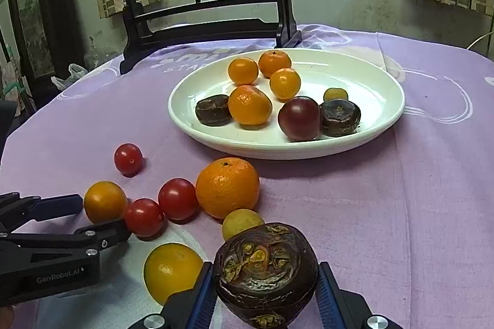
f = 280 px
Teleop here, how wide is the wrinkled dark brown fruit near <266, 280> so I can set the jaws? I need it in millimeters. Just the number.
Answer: 42
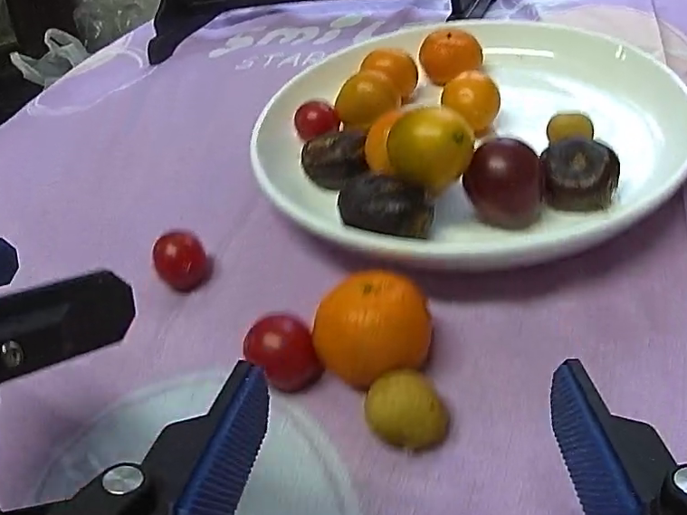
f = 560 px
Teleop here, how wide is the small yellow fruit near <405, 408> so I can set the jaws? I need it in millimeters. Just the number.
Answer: 26
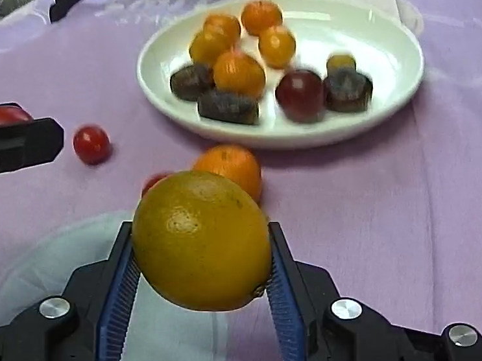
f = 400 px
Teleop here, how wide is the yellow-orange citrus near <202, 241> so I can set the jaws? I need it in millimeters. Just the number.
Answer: 36
